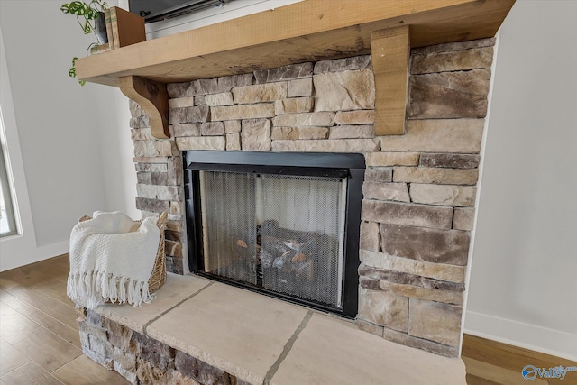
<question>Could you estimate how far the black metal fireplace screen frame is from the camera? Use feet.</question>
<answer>5.2</answer>
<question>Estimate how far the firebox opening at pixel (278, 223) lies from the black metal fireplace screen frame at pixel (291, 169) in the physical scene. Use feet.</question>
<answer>1.1</answer>
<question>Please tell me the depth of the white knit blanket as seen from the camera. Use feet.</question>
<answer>5.2</answer>
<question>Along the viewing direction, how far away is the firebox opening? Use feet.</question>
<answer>5.8</answer>
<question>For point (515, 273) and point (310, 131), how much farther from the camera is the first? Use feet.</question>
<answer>1.0</answer>
